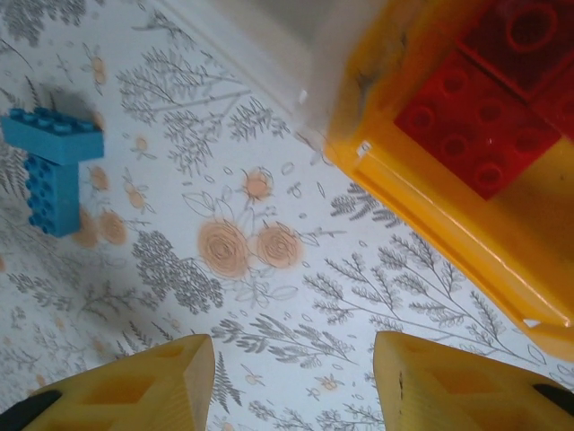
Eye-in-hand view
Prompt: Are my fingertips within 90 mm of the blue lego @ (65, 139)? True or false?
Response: false

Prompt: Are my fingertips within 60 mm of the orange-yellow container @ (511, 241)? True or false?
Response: false

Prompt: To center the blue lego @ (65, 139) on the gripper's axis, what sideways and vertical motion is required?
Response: left: 144 mm; up: 22 mm

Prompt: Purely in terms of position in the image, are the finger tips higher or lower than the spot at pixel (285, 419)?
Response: higher

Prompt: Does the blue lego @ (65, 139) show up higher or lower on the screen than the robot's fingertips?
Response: higher

